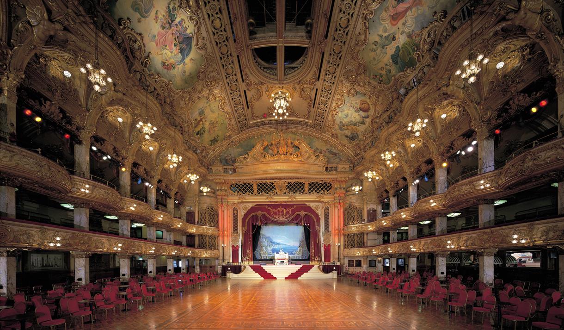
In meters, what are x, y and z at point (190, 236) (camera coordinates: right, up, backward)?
(-8.32, -6.45, -31.05)

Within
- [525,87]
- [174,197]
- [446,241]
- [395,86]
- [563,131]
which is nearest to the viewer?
[563,131]

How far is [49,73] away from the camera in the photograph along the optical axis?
41.6ft

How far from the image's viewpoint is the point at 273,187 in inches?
1188

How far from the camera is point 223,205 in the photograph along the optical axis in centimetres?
3000

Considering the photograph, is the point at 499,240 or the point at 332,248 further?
the point at 332,248

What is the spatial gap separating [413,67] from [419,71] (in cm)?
93

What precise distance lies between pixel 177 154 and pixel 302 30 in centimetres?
1123

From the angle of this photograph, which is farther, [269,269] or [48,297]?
[269,269]

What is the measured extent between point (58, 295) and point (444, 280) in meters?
15.5

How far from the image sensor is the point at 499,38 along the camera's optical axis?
11523 millimetres

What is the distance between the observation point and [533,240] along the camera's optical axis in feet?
33.9

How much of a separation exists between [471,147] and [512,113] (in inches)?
136

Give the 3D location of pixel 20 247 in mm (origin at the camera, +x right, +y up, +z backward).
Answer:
(-7570, -2392, -9898)

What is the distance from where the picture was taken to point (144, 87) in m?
16.6

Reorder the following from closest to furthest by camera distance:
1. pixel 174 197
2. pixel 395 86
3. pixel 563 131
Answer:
pixel 563 131 < pixel 395 86 < pixel 174 197

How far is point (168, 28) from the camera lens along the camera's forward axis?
53.3 ft

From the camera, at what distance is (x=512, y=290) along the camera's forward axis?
11.2 meters

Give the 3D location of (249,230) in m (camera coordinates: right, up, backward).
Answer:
(-2.89, -5.81, -30.33)

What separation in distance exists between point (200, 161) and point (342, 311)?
19.4 meters

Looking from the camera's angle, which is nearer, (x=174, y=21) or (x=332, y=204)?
(x=174, y=21)

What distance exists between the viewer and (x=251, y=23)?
18641 millimetres

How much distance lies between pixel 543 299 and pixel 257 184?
23.4 meters
